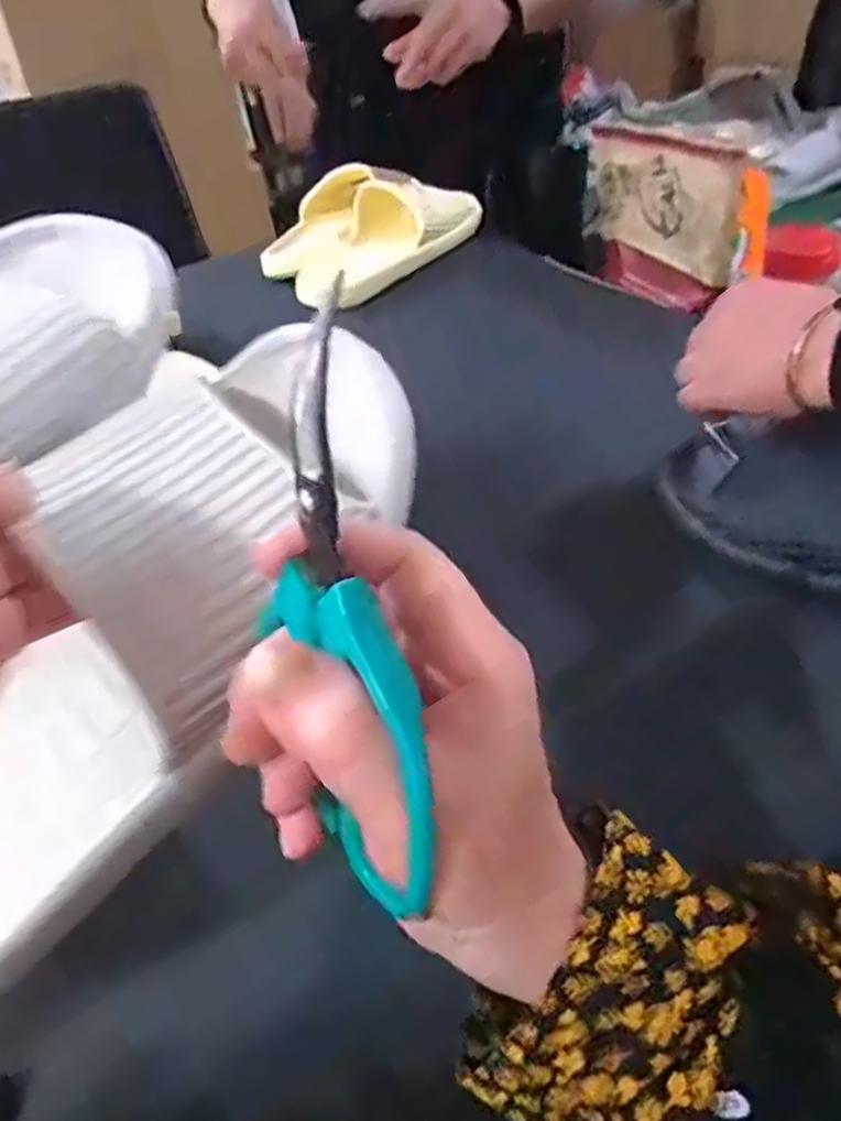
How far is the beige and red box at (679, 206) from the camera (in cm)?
79.7
